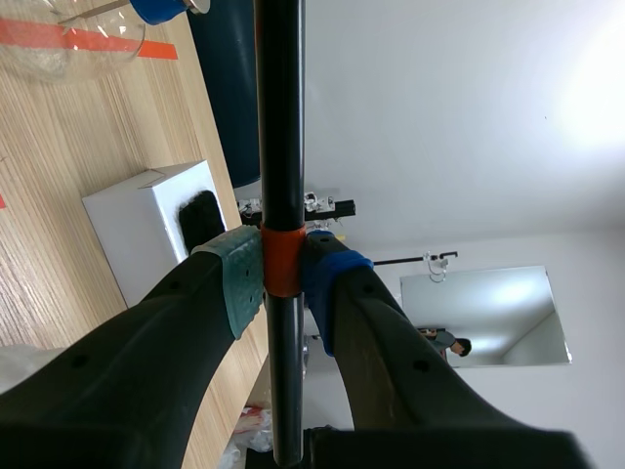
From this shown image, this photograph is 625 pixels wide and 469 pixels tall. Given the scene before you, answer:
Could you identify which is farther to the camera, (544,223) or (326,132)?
(544,223)

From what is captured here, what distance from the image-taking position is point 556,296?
2281 mm

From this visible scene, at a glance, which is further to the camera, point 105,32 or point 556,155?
point 556,155

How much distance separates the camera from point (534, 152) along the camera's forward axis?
1724 mm

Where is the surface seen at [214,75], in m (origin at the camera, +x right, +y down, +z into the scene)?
(-0.172, -0.258, 0.625)

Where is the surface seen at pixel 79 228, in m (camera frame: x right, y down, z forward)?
(-0.217, -0.004, 0.343)

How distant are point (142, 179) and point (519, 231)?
94.93 inches

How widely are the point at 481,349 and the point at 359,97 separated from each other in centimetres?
176.5

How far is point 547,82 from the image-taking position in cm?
138.9

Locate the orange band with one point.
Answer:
(281, 265)

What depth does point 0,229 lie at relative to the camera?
0.906 ft

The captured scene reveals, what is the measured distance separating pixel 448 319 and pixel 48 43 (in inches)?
98.81

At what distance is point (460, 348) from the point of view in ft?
7.882

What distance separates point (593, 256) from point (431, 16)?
1.915m

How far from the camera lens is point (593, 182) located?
189.3 cm

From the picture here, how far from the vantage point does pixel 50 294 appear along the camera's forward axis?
0.309m

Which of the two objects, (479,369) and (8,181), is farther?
(479,369)

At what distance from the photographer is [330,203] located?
1.929 m
